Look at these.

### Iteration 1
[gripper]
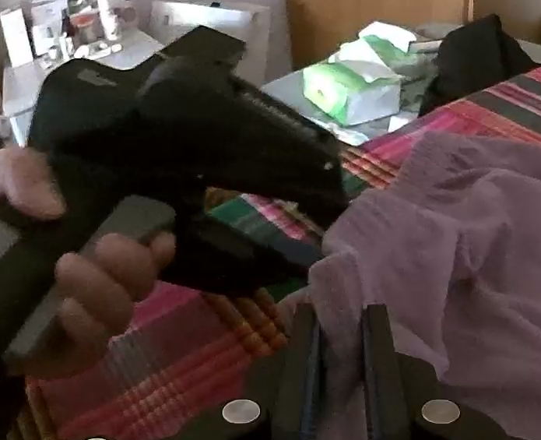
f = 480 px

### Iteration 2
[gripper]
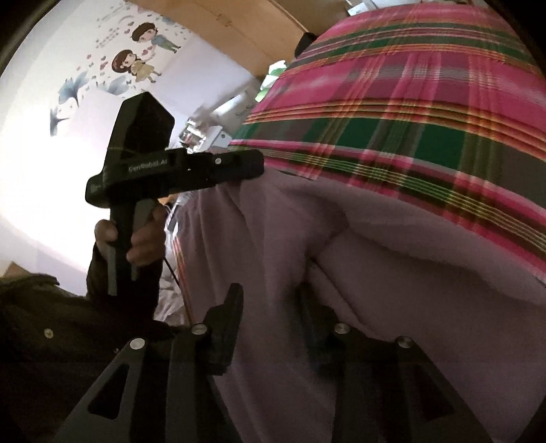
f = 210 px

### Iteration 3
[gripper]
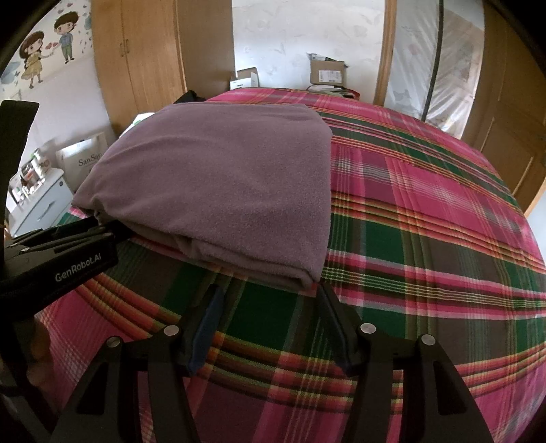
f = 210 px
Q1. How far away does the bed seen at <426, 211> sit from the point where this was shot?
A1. Roughly 174 mm

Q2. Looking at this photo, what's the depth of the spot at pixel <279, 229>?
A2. Roughly 117 mm

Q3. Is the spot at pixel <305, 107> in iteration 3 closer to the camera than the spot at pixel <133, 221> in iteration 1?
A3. No

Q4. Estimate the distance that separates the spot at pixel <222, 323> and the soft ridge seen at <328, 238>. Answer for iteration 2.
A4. Roughly 83 mm

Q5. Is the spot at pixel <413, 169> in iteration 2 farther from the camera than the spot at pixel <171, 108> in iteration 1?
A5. No

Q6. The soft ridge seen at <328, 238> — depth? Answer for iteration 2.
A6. Roughly 132 mm

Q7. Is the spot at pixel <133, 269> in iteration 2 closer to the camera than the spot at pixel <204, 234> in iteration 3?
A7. No

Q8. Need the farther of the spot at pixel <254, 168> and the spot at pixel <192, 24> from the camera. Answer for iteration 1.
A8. The spot at pixel <192, 24>

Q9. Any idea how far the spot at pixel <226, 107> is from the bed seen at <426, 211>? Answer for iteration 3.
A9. Roughly 238 mm

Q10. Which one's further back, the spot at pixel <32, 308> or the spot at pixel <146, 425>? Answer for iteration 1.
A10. The spot at pixel <146, 425>

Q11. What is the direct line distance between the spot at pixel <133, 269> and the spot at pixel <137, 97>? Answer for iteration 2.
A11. Roughly 166 mm

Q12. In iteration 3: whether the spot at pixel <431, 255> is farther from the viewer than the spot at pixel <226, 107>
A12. No

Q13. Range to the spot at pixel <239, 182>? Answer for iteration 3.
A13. Roughly 130 mm

